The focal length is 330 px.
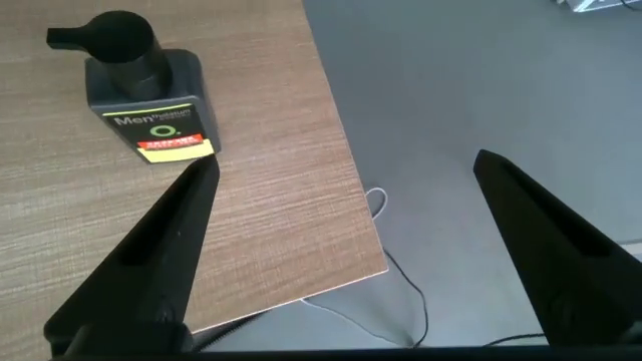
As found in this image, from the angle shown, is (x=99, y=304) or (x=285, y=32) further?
(x=285, y=32)

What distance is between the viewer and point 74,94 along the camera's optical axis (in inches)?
10.71

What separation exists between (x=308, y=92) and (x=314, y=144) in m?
0.06

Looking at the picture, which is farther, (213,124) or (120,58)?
(213,124)

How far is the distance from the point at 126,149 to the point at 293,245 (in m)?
0.16

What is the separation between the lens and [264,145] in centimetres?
29.7

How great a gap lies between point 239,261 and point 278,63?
0.639ft

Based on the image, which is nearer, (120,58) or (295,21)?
(120,58)

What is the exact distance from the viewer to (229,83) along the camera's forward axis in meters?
0.31

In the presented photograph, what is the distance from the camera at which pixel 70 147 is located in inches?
10.23

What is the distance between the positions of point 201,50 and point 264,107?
3.19 inches

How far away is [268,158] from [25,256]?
0.636 feet

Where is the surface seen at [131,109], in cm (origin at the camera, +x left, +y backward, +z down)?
(10.8, -18.9, -4.0)

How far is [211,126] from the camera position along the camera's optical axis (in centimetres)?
23.8

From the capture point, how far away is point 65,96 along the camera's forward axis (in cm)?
27.0

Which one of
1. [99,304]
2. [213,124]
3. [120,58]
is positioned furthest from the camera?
[213,124]

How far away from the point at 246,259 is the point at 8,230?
174 mm

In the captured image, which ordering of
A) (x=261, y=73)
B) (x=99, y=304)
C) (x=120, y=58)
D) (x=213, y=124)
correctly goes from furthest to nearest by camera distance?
(x=261, y=73) > (x=213, y=124) > (x=120, y=58) > (x=99, y=304)

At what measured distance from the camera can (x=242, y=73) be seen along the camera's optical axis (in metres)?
0.31

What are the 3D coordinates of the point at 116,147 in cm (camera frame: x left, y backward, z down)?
(16.6, -26.7, -2.5)

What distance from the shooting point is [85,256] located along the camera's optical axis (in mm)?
241

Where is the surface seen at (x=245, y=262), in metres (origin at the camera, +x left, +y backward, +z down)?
(0.059, -0.263, 0.069)

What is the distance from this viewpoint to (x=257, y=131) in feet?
0.98
